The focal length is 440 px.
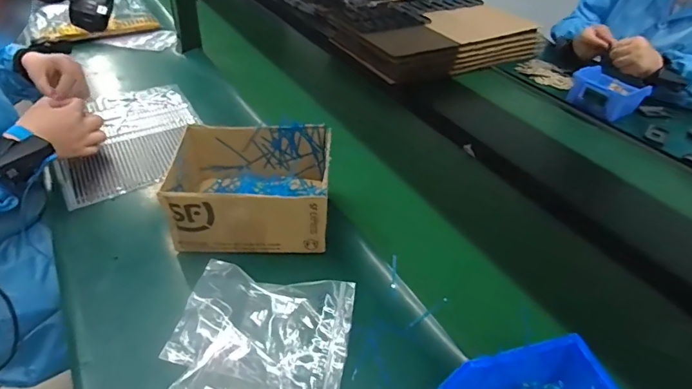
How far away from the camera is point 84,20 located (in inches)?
23.93

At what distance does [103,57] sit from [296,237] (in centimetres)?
81.3

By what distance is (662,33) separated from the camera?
111.1 centimetres

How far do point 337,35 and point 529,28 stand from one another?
1.666 feet

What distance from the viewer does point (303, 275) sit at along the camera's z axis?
0.560m

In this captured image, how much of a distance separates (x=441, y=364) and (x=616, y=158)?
0.730 meters

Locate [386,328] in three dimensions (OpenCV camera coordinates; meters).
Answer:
(0.047, 0.153, 0.502)

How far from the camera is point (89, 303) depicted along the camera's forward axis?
1.658 ft

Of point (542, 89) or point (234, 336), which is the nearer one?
point (234, 336)

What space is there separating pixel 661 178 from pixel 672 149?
0.195 feet

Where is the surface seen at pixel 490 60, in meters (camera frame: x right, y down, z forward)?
(0.370, -0.343, 1.123)

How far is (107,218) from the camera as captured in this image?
61.0 cm

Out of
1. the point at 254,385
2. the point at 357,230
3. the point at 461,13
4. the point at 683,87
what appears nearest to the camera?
the point at 254,385

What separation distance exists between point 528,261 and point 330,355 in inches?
25.08

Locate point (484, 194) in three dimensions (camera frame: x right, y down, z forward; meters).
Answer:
(0.328, 0.001, 1.037)

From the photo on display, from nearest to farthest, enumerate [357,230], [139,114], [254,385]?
1. [254,385]
2. [357,230]
3. [139,114]

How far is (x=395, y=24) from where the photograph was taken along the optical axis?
1.116m

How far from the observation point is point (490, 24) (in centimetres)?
114.8

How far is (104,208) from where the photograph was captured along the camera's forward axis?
625 mm

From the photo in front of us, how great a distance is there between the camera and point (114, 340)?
0.475 m

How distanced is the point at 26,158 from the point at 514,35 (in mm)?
1073

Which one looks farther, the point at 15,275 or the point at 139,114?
the point at 139,114

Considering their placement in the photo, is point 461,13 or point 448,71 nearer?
point 448,71
